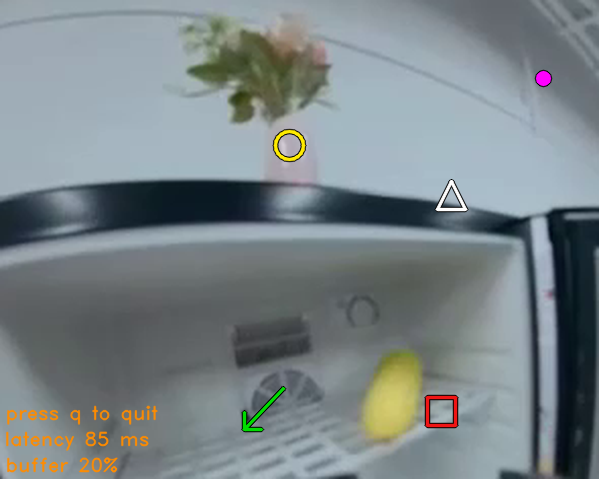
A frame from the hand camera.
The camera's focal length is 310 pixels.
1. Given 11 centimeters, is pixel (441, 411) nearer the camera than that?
No
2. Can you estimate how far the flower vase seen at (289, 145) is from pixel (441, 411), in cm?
29.2 centimeters
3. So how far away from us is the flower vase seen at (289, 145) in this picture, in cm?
31.1 centimeters
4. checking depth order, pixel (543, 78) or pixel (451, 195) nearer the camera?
Pixel (451, 195)
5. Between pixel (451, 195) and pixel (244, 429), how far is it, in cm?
117.8 centimeters
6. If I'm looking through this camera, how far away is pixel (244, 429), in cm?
29.1 centimeters
